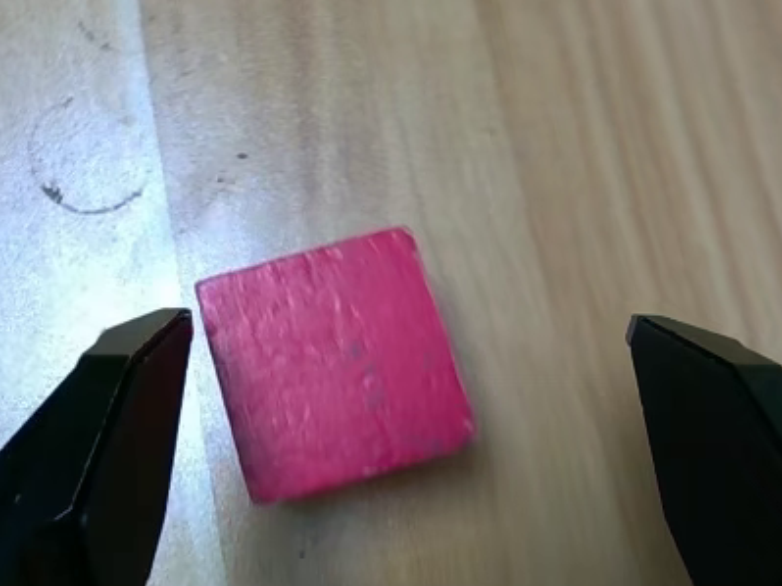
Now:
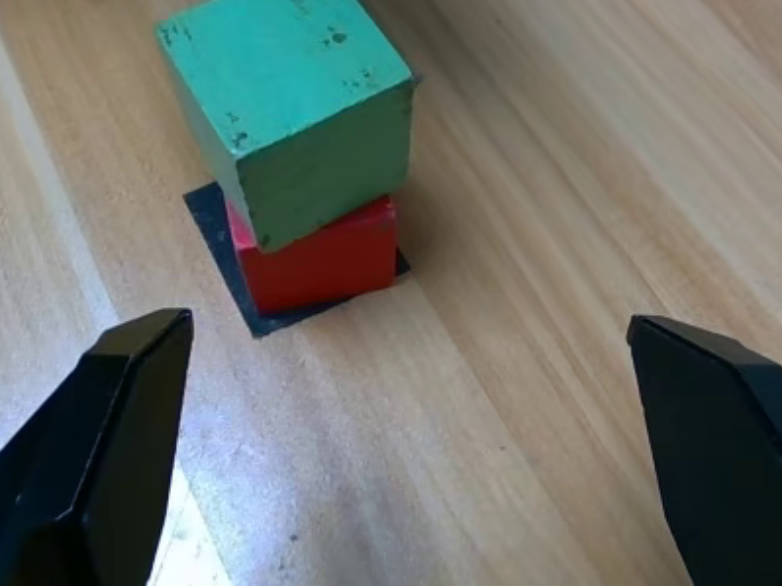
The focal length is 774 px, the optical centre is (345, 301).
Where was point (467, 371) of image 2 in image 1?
[480, 39]
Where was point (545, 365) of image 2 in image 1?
[568, 59]
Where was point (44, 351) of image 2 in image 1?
out of view
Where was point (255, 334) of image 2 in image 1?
out of view
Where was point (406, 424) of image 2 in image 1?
[396, 74]
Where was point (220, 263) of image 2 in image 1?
out of view
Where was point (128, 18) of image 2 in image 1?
out of view
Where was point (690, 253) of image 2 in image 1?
out of view
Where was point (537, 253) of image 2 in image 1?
out of view
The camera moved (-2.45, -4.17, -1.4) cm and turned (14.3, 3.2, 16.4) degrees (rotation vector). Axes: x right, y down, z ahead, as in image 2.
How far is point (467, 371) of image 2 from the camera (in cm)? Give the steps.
In image 1: (480, 39)
Lens distortion: small
Without the rotation = (480, 39) rotated by (-14.3, -3.2, -16.4) degrees = (382, 221)
Parallax in y = 221 - 371 = -150 px
Pixels from centre = 221 - 301 = -80 px
Depth = (focal length * move down - pixels from centre * move ahead) / parallax = (774 * (-4.17) - (-80) * (-1.4)) / (-150) = (-3227.58 - 112) / (-150) = -3339.58 / (-150) = 22.3 cm
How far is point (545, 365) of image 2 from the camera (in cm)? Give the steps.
In image 1: (568, 59)
Lens distortion: small
Without the rotation = (568, 59) rotated by (-14.3, -3.2, -16.4) degrees = (466, 216)
Parallax in y = 216 - 365 = -149 px
Pixels from centre = 216 - 301 = -85 px
Depth = (focal length * move down - pixels from centre * move ahead) / parallax = (774 * (-4.17) - (-85) * (-1.4)) / (-149) = (-3227.58 - 119) / (-149) = -3346.58 / (-149) = 22.5 cm
